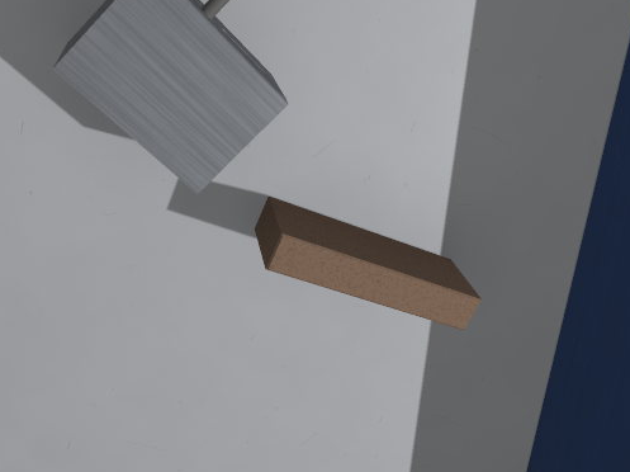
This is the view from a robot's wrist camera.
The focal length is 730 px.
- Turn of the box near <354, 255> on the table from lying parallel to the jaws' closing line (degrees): 25
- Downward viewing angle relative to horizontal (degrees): 63
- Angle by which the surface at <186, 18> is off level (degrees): 0
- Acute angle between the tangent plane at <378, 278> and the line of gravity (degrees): 90
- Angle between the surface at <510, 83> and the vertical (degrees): 90
